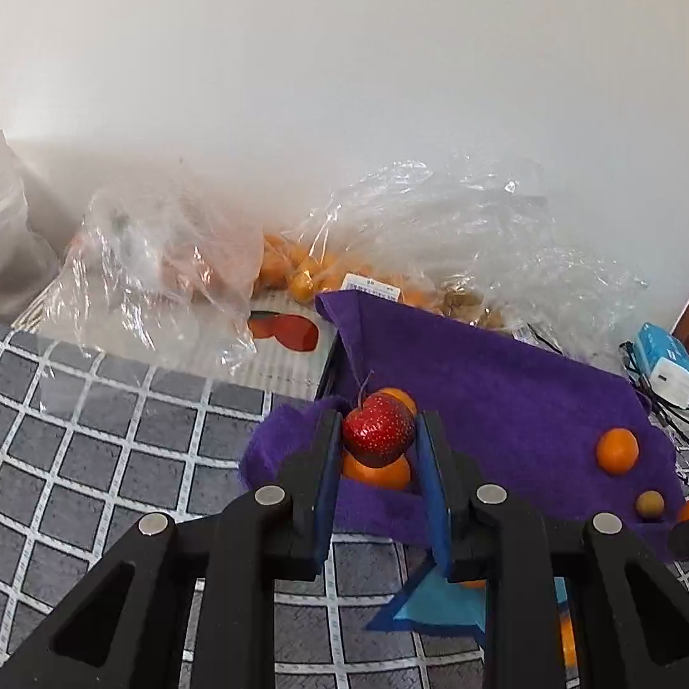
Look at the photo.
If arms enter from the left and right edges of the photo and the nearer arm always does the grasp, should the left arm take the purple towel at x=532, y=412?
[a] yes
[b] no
b
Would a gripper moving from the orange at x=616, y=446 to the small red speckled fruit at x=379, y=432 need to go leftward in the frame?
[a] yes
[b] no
a
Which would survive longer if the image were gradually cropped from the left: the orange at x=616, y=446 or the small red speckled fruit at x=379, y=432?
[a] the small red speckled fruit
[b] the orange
b
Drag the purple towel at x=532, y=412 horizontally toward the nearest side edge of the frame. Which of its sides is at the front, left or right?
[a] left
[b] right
b
